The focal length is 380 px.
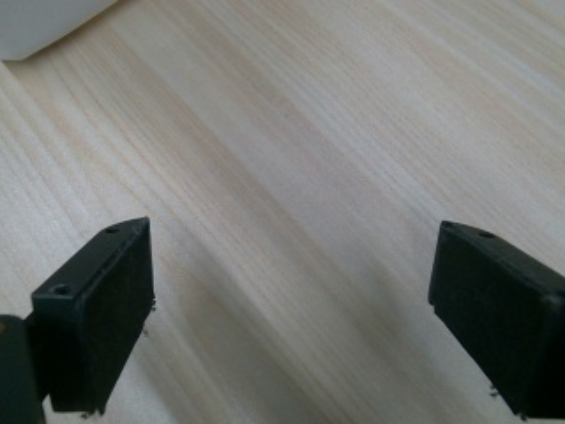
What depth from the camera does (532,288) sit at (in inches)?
2.73

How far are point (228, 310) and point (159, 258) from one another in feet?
0.09

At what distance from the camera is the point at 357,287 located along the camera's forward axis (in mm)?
120

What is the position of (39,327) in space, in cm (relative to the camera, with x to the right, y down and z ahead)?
(-4.0, 1.9, 6.0)

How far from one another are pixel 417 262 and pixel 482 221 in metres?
0.03

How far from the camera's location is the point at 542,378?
0.227 ft

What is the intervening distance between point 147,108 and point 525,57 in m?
0.14

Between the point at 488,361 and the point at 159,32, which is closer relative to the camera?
the point at 488,361

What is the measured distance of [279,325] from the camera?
4.55 inches

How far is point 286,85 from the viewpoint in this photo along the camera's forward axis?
137 mm

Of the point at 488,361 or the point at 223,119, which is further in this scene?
the point at 223,119

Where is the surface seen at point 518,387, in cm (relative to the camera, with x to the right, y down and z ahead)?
(4.3, 3.2, 7.3)

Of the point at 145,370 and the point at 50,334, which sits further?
the point at 145,370

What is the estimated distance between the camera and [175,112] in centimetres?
13.2

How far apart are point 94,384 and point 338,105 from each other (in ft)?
0.36

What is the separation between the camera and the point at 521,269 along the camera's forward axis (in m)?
0.07

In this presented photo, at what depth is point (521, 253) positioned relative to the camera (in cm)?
8.0

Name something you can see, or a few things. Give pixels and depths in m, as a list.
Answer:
- bin [13,23]: 0.115 m
